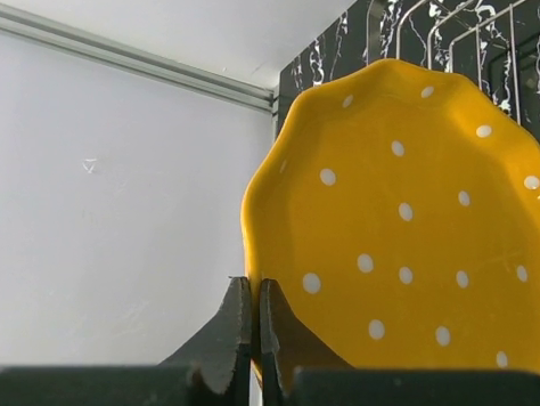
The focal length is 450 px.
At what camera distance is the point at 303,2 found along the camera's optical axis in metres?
0.629

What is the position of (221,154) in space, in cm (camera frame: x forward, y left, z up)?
(79.9, 8.6, 8.5)

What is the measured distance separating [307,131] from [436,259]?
85 millimetres

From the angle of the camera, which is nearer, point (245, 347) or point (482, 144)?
point (245, 347)

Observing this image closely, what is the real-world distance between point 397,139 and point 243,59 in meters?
0.599

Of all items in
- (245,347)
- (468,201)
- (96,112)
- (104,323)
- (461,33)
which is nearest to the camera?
(245,347)

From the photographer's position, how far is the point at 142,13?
65.2 cm

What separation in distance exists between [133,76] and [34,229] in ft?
0.970

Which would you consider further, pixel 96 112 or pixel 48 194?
pixel 96 112

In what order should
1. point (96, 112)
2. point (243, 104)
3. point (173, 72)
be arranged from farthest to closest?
point (243, 104), point (173, 72), point (96, 112)

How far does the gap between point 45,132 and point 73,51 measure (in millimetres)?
139

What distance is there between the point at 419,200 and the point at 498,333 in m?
0.075

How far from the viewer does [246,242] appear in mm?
142

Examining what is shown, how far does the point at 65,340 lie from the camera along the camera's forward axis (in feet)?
2.021

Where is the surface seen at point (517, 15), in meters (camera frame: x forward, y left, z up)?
(0.392, -0.211, 0.159)

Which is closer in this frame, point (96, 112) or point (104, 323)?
point (104, 323)

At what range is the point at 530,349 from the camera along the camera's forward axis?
215 mm

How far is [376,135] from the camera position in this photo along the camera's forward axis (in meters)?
0.201

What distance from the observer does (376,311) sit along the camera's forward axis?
0.177 meters

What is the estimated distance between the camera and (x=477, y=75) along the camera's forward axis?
0.415 metres

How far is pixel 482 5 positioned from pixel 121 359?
24.83 inches

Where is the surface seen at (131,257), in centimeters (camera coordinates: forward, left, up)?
(68.6, 21.6, -8.4)

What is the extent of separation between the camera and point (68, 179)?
665 millimetres
